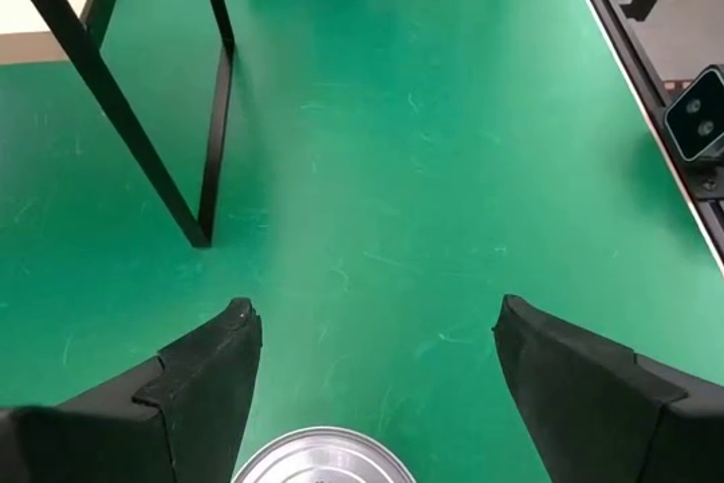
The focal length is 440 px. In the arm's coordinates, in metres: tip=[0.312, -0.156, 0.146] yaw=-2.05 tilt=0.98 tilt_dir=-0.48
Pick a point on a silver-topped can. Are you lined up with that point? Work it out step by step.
Silver-topped can: at (323, 458)
Where the gripper would land if it went straight down: (358, 439)
Offset right in the image ~ -0.016 m
Offset up in the image ~ -0.015 m
Image right, in the arm's axes = (cos(yaw), sin(yaw)) = (cos(-2.05), sin(-2.05)) = (-0.461, -0.887)
Image up, in the arm's axes = (-sin(yaw), cos(yaw)) = (0.887, -0.461)
Move = offset right * image right + offset up * image up = -0.016 * (-0.461, -0.887) + (-0.015) * (0.887, -0.461) = (-0.006, 0.021) m
Goal = tip + move = (0.312, -0.156) + (-0.006, 0.021) = (0.306, -0.135) m
Length of the move = sqrt((-0.006)**2 + 0.021**2) = 0.022 m
Lined up (within 0.02 m)? 0.022 >= 0.02, so no
